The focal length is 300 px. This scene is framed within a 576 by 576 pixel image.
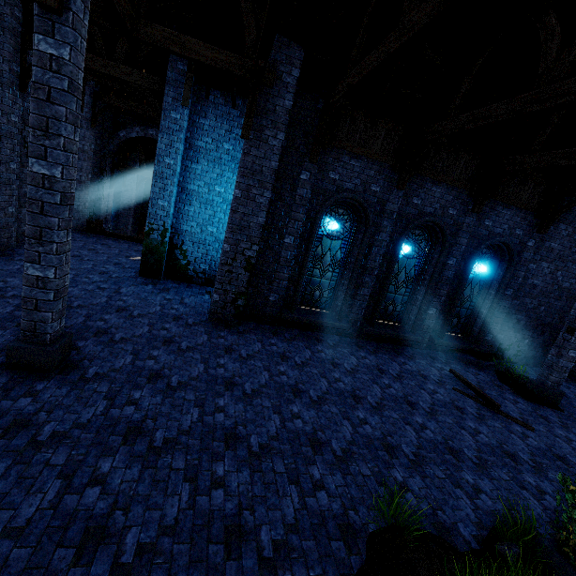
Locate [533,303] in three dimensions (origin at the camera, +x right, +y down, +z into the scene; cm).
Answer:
(986, 61, 1219)

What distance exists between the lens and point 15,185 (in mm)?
10303

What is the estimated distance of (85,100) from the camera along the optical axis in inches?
554

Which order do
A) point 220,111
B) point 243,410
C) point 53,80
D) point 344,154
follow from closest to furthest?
1. point 53,80
2. point 243,410
3. point 344,154
4. point 220,111

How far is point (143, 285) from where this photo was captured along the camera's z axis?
10659mm

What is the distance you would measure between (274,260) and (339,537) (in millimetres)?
7028

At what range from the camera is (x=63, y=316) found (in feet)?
18.0

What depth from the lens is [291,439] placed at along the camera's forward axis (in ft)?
17.4

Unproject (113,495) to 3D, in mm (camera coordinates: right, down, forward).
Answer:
(-2111, 2513, 3650)

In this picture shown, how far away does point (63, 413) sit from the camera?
4.59 m

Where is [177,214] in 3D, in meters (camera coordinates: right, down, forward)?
(-4.20, -2.81, 11.33)

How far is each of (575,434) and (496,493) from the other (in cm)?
501

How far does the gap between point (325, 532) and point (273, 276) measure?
682 centimetres

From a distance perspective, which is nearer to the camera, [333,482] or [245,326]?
[333,482]

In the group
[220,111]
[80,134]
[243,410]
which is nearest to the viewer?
[243,410]

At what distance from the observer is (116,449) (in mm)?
4242

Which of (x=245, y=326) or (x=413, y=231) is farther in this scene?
(x=413, y=231)

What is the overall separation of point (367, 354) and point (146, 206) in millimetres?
25211

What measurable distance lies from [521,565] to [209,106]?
13.2 m

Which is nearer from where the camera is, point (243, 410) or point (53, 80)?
point (53, 80)

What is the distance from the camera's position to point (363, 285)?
10346mm

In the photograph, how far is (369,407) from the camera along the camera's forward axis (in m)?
6.91

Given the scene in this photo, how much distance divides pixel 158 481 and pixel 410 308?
9.95 m
